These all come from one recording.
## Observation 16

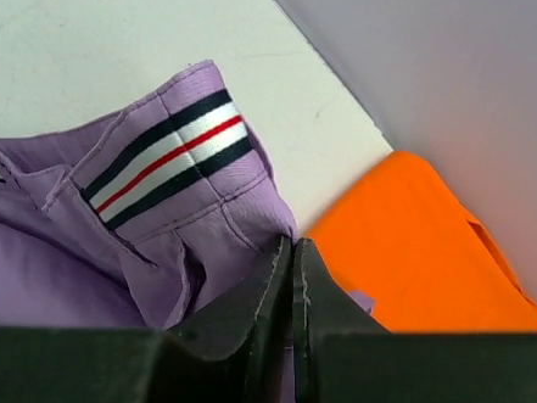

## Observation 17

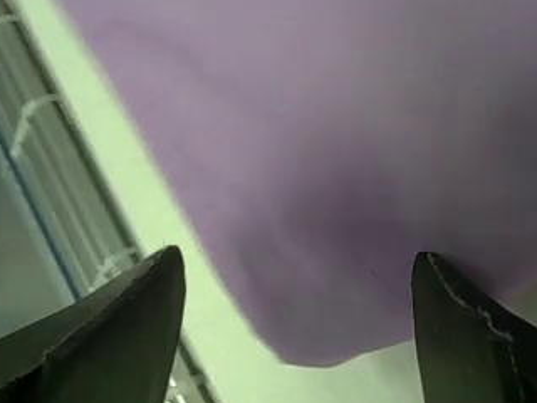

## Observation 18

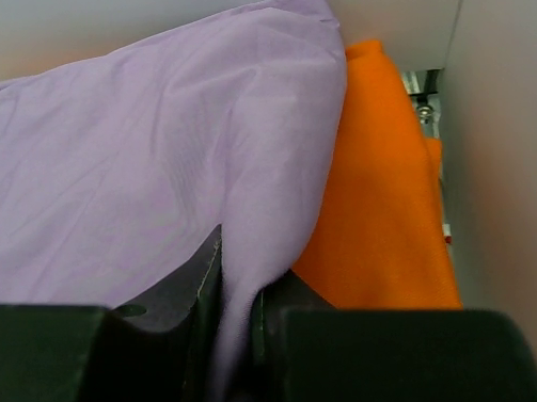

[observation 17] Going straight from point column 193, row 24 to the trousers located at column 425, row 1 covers 3 in.
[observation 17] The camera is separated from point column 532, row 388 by 3 in.
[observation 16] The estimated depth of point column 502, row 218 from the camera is 24 in.
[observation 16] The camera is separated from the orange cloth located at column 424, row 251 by 23 in.
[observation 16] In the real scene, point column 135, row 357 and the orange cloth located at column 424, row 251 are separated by 23 in, point to point.
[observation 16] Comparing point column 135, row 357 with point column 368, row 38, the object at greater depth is point column 368, row 38.
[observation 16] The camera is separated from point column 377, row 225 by 23 in.
